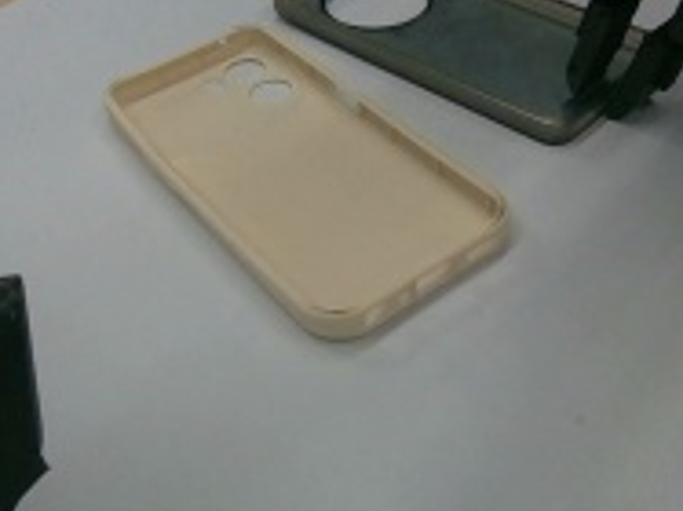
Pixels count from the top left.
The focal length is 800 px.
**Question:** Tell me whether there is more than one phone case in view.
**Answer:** Yes, there are two phone cases in view.

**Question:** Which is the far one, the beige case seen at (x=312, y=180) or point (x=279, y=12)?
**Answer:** Point (x=279, y=12).

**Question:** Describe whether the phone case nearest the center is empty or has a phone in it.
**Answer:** It is empty, with its inside facing up.

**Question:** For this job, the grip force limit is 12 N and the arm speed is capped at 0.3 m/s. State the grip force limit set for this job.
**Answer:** 12 N

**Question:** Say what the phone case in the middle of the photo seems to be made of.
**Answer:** It seems to be made of soft plastic or silicone.

